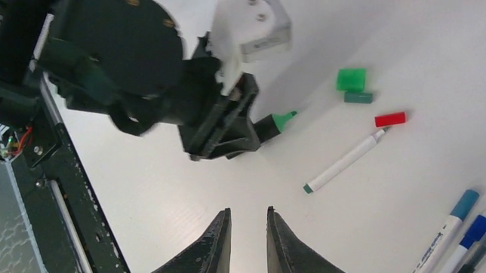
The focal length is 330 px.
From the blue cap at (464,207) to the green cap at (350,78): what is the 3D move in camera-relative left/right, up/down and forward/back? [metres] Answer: left by 0.090 meters, up by 0.140 meters, forward by 0.062 meters
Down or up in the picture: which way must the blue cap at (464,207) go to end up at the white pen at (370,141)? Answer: up
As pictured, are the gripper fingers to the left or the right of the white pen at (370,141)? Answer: left
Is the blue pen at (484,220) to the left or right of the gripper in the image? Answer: right
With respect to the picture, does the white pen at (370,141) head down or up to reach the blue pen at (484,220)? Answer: down
